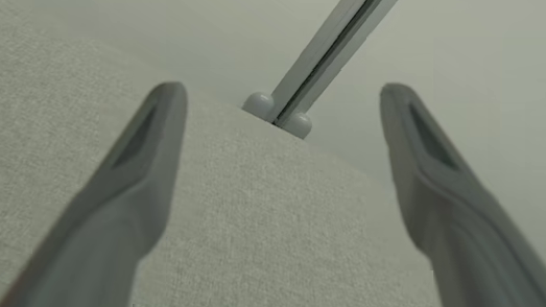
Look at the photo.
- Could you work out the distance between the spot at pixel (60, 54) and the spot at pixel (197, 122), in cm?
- Around 11.2 cm.
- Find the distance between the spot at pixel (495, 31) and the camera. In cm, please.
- Around 69.7 cm.
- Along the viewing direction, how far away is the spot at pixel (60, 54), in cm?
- Around 37.5 cm.
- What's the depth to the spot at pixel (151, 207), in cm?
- Around 8.7 cm.
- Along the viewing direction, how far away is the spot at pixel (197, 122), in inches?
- Around 15.9 in.
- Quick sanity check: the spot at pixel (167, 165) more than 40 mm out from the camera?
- Yes.
